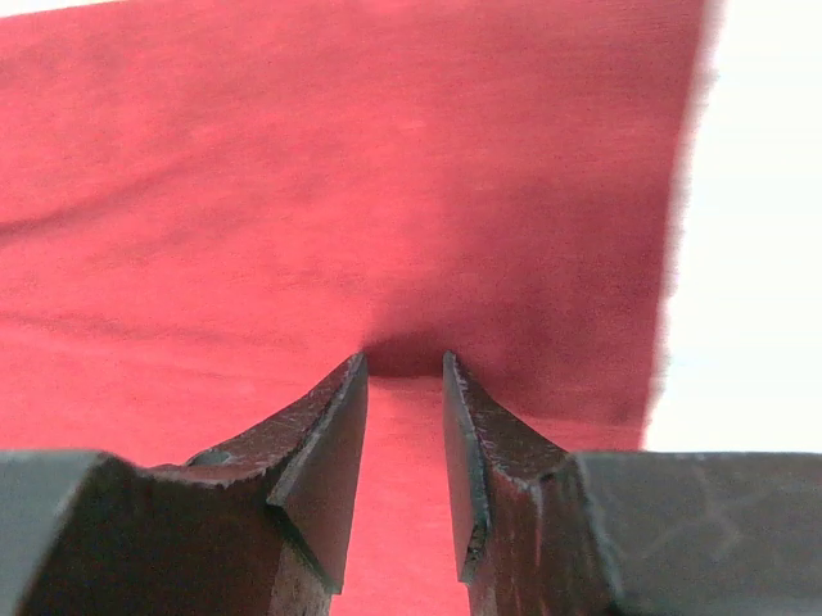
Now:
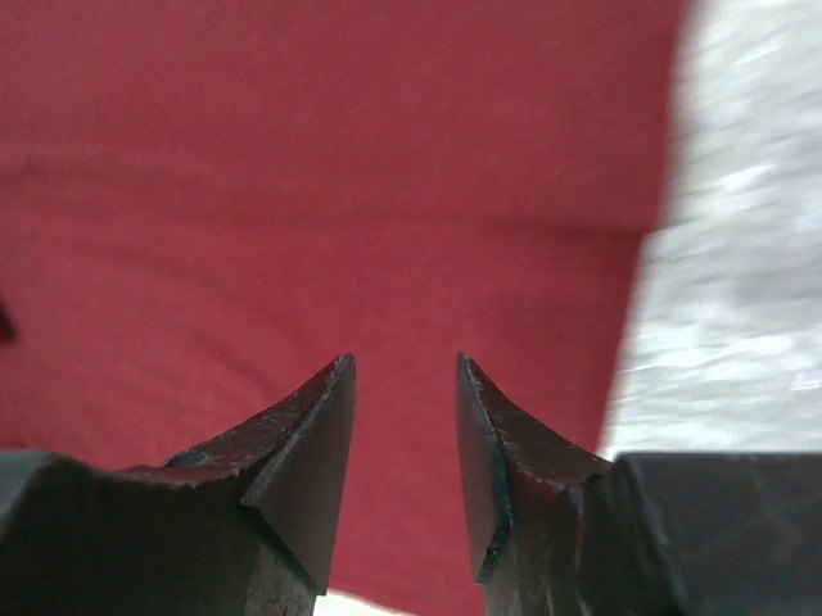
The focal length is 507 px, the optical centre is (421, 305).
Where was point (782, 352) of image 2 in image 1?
hidden
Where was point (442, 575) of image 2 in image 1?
out of view
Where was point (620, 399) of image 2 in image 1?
hidden
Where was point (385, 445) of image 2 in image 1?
hidden
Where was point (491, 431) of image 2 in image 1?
on the gripper
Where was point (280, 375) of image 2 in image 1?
hidden
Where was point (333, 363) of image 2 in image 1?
on the gripper
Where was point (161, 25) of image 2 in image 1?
out of view
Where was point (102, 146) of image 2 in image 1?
out of view
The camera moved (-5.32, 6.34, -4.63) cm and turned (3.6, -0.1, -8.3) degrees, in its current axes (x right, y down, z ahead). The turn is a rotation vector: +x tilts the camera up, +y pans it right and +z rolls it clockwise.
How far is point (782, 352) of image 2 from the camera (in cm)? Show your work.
Same point in image 1: hidden, so can't triangulate
Depth: about 19.2 cm
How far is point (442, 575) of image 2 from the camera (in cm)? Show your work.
Same point in image 1: out of view, so can't triangulate
Depth: about 28.3 cm
